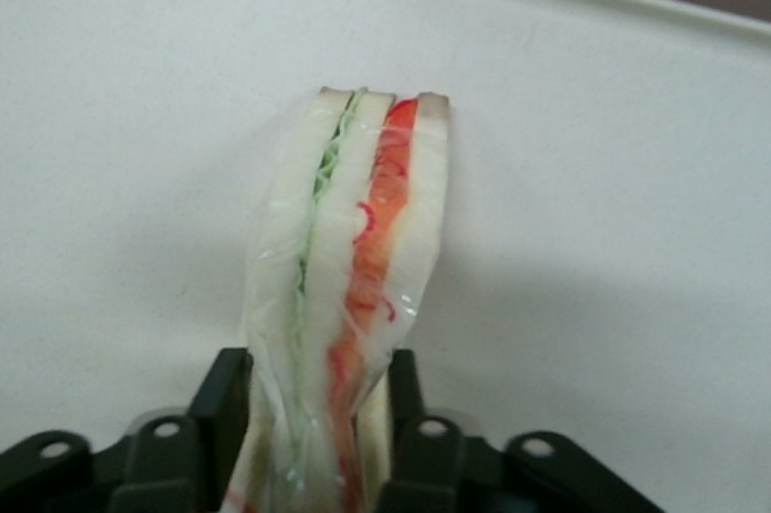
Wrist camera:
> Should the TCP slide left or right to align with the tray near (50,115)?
left
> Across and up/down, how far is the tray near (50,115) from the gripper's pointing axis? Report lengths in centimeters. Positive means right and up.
-10.0, 6.8
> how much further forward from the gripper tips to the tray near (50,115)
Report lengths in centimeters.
6.4
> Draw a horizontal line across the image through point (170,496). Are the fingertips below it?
no
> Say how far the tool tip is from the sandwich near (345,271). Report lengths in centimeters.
3.2
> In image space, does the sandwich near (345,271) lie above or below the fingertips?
above
